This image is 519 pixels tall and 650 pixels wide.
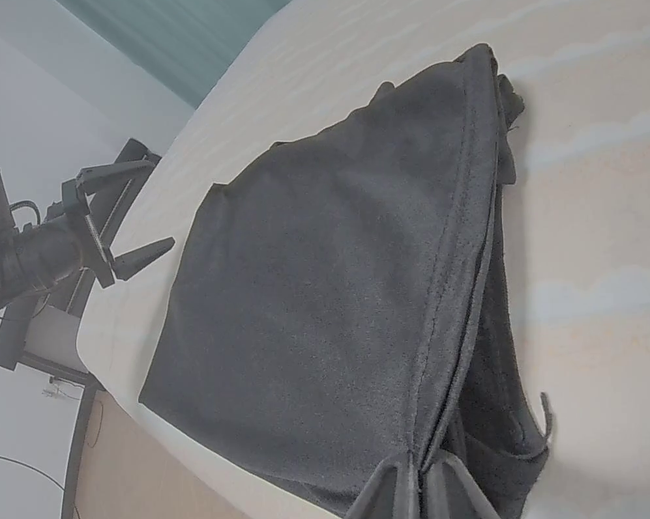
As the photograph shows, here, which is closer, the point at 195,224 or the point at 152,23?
the point at 195,224

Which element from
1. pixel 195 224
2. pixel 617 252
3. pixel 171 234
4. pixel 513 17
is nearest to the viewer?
pixel 617 252

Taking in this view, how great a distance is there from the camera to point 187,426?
0.709 ft

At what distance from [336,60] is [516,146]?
12.20 inches

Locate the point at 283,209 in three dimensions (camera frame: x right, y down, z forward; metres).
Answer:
(-0.029, -0.035, 0.240)

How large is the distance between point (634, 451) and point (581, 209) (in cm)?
9.2

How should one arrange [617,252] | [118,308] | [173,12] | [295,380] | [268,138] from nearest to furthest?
[617,252]
[295,380]
[268,138]
[118,308]
[173,12]

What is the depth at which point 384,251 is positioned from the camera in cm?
15.7

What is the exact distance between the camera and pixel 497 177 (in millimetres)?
138

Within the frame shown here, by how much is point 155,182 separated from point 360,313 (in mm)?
889

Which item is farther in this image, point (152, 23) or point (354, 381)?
point (152, 23)

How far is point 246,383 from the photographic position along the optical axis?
0.19 m

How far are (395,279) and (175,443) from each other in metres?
0.23

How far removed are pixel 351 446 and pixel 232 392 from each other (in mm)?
98

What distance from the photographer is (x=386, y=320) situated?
138mm

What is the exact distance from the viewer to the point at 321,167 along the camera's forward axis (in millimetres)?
230

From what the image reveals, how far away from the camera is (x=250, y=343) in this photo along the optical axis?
20.1 cm

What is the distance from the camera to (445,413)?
0.09m

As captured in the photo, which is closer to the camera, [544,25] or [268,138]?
[544,25]

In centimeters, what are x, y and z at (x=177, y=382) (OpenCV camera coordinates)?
(-11.8, 9.2, 25.1)

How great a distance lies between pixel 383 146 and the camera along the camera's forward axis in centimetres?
19.4

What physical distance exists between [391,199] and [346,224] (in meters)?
0.03

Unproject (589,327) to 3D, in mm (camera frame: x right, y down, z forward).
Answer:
(87, 22, 88)
